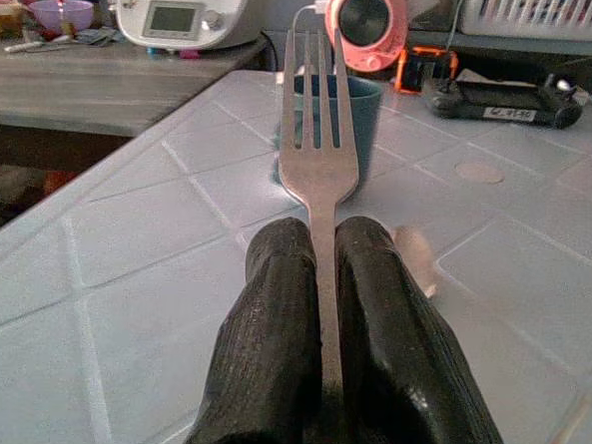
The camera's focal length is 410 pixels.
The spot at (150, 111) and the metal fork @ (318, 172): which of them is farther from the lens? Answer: The spot at (150, 111), it's more distant.
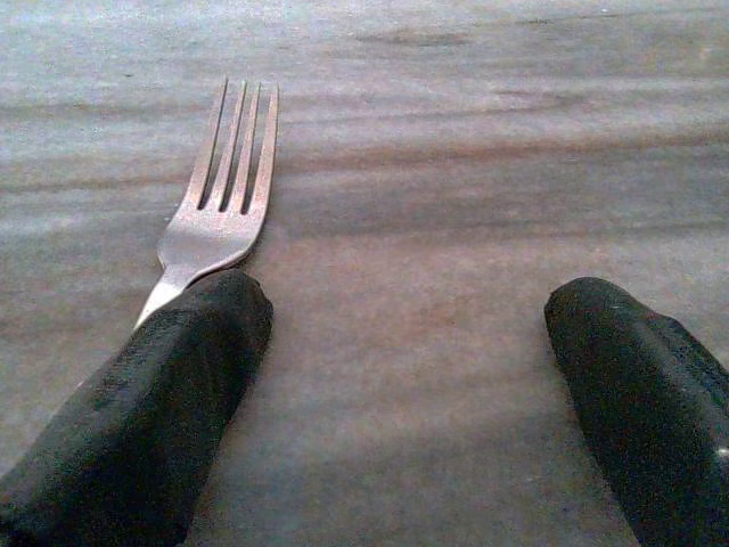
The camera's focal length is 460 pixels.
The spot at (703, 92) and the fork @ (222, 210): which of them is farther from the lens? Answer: The spot at (703, 92), it's more distant.
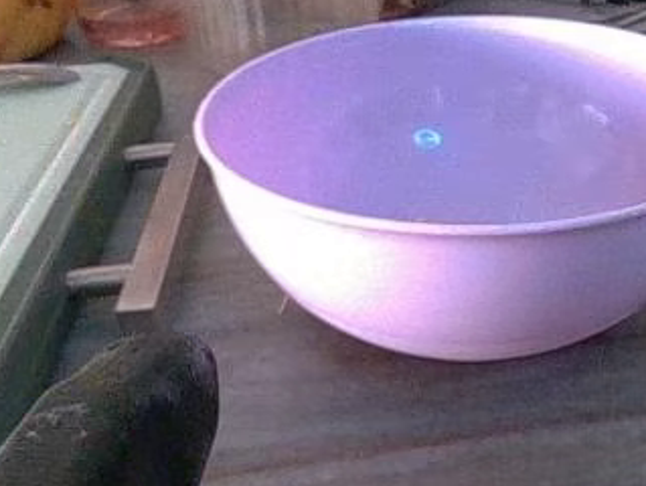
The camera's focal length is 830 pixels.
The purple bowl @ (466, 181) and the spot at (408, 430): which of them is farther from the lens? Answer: The purple bowl @ (466, 181), it's more distant.
